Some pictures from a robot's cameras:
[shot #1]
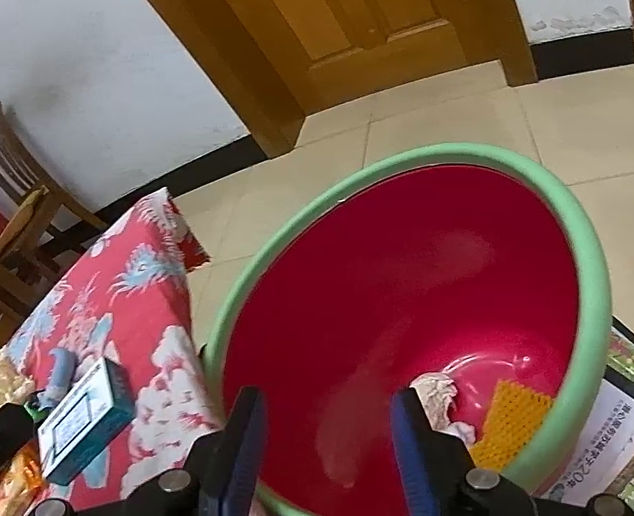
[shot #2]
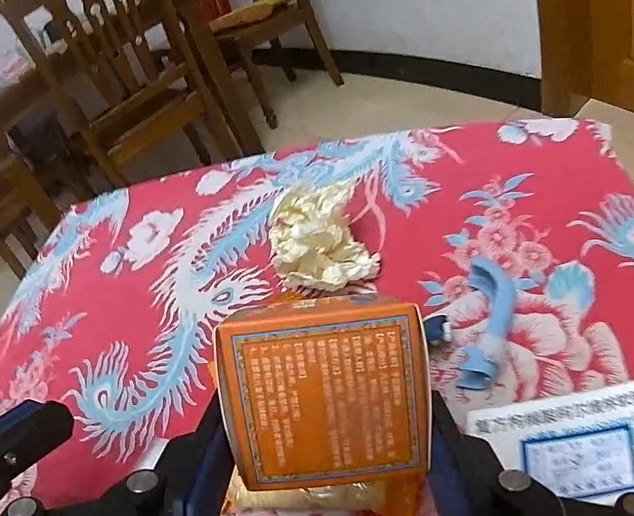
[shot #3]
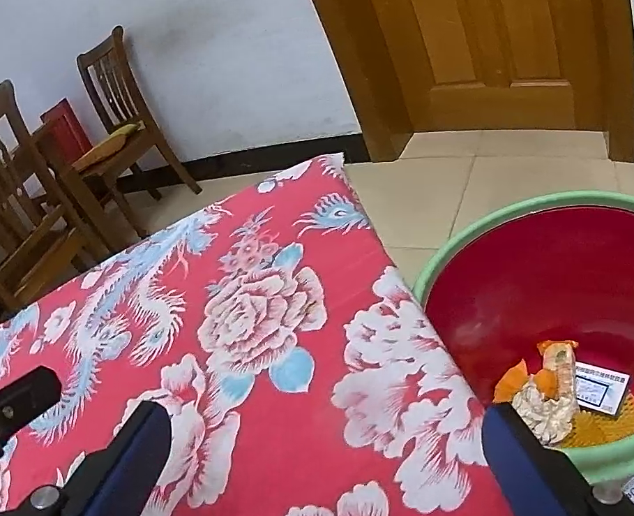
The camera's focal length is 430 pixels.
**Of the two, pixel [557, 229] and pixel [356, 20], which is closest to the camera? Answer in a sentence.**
The closer one is pixel [557, 229].

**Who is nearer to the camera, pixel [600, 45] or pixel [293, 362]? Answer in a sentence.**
It's pixel [293, 362].

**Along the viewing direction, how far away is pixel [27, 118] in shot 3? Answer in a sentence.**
I'd say 241.7 cm.

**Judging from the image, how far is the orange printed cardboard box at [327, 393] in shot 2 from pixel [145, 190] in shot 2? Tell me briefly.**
About 39.0 cm apart.

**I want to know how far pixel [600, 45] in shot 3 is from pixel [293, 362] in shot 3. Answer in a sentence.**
I get 141.6 cm.

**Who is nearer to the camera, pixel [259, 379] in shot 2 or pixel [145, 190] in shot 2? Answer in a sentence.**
Pixel [259, 379] in shot 2 is the nearer one.

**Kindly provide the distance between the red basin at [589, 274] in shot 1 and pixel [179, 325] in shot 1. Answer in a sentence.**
I'd say 24.5 cm.

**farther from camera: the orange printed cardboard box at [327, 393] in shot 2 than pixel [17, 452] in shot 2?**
no

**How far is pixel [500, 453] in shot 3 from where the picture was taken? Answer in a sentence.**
I'd say 9.6 cm.

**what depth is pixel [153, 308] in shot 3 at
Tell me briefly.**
Maybe 40.5 cm.

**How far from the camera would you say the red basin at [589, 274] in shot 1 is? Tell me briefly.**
15.7 cm or so.

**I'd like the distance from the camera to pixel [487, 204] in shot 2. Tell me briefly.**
26.3 cm.

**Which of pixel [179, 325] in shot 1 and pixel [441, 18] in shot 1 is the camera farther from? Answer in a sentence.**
My answer is pixel [441, 18] in shot 1.

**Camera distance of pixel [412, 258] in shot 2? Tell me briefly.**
Looks like 25.1 cm.

